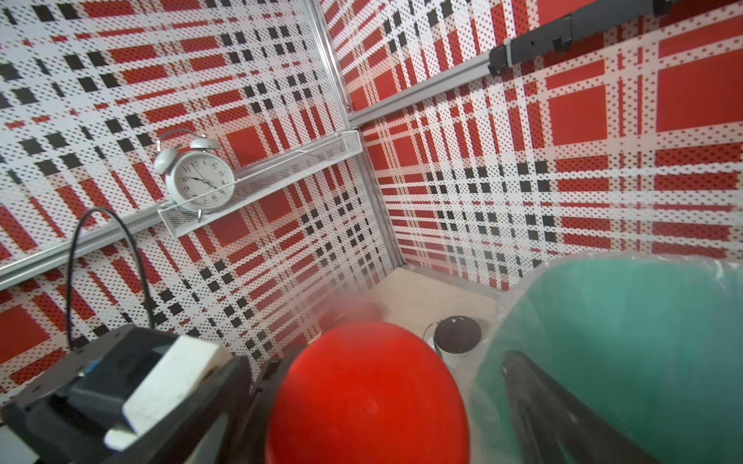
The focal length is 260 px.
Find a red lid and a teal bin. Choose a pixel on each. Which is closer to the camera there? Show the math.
Red lid: pixel (367, 403), depth ≈ 7.9 cm
Teal bin: pixel (628, 326), depth ≈ 23.9 cm
Compare the depths: 7.9 < 23.9
Closer to the camera: red lid
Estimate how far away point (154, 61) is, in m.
0.510
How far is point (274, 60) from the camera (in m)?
0.644
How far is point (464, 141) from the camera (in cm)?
53.7
